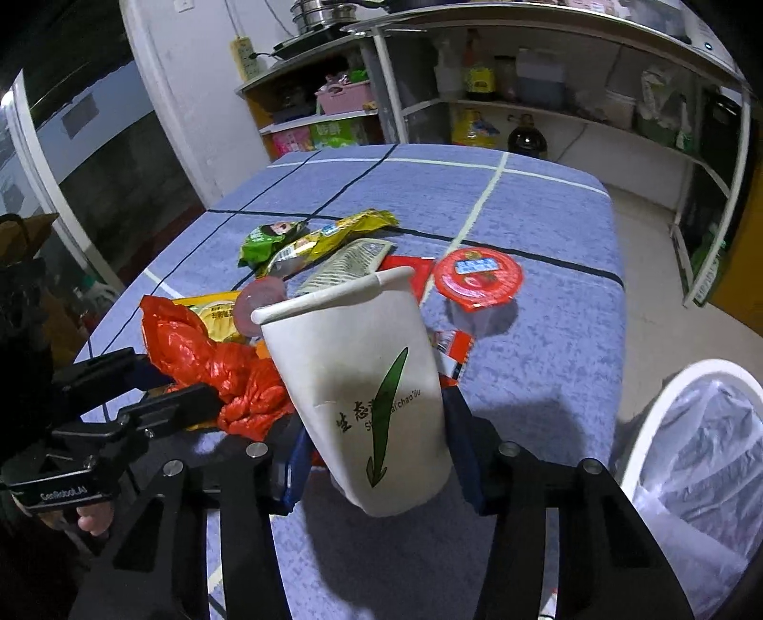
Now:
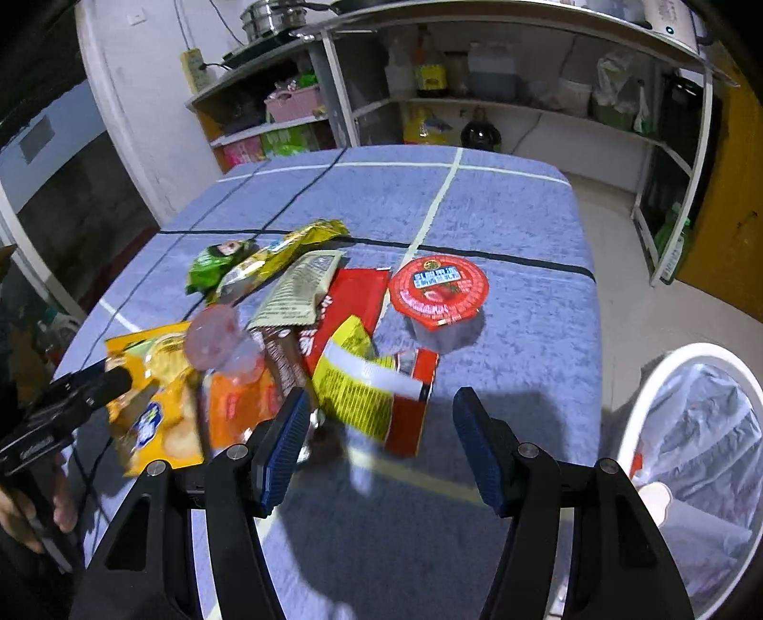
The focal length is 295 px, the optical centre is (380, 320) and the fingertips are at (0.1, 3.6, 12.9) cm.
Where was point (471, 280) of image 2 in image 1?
[507, 271]
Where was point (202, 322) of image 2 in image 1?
[252, 292]
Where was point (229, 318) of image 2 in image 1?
[279, 290]
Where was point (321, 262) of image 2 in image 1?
[372, 247]
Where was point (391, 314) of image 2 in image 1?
[432, 299]
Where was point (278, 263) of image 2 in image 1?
[329, 245]
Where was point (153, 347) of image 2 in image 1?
[200, 313]
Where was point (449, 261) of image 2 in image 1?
[489, 253]
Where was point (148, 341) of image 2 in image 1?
[196, 306]
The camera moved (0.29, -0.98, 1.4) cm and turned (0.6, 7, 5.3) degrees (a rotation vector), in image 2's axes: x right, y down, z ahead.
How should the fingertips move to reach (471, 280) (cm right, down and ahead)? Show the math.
Match in image 1: (507, 271)
Lens distortion: too large to triangulate
Depth by eye ≈ 13.1 cm
Right of the camera ≈ 4.2 cm
Down from the camera ≈ -1.9 cm
Offset = (right, down, depth) − fingertips = (4.2, -1.9, 13.1) − (0.1, 3.6, 12.9) = (4.1, -5.5, 0.2) cm
Would the fingertips close on that exact spot? no
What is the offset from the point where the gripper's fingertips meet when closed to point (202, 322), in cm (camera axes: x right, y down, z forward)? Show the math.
Match in image 1: (252, 292)
Lens distortion: too large to triangulate
Depth by eye ≈ 15.3 cm
Right of the camera ≈ -10.6 cm
Down from the camera ≈ 0.1 cm
Offset = (right, down, depth) − fingertips = (-10.6, 0.1, 15.3) − (0.1, 3.6, 12.9) = (-10.7, -3.5, 2.4) cm
Would the fingertips close on that exact spot? no
